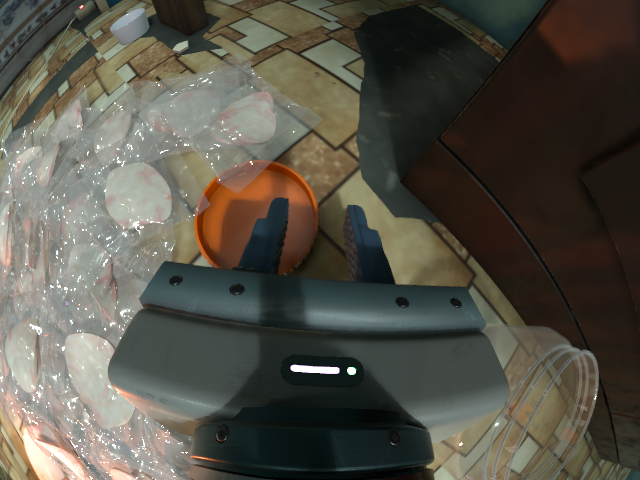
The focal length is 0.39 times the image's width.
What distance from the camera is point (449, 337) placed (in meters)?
0.062

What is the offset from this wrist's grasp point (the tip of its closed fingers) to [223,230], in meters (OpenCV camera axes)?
(-0.081, 0.009, 0.042)

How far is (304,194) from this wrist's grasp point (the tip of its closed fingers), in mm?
61

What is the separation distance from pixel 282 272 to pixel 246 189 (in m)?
0.084

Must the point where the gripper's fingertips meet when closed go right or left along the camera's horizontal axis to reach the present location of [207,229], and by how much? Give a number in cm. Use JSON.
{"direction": "left", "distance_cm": 9.6}

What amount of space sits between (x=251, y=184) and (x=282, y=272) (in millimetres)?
86

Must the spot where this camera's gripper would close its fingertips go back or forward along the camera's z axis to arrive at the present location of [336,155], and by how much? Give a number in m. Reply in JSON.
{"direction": "forward", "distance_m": 0.069}

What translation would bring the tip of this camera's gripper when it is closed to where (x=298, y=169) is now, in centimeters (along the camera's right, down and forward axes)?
(-1.8, -4.9, 6.2)

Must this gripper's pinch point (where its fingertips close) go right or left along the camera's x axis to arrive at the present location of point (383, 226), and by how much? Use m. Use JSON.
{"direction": "right", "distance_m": 0.059}

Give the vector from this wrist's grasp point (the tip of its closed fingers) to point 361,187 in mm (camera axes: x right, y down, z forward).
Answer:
(41, -32, 64)

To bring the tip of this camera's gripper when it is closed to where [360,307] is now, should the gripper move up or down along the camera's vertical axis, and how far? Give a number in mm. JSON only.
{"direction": "down", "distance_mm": 36}

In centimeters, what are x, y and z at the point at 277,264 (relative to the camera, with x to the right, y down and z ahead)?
(-2.1, 1.2, 12.0)

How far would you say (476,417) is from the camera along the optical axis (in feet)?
0.151

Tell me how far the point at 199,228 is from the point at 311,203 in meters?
0.099

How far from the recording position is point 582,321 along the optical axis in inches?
5.03

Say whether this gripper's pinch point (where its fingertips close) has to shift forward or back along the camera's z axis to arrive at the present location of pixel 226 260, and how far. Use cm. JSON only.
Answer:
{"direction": "forward", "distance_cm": 3.7}

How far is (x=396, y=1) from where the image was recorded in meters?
0.337

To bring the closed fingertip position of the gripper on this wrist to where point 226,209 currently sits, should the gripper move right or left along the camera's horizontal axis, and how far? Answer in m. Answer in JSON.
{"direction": "left", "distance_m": 0.080}

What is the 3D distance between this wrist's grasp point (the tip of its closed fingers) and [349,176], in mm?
83

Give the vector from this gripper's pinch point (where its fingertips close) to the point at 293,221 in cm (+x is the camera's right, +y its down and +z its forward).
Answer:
(-2.0, 0.1, 4.9)
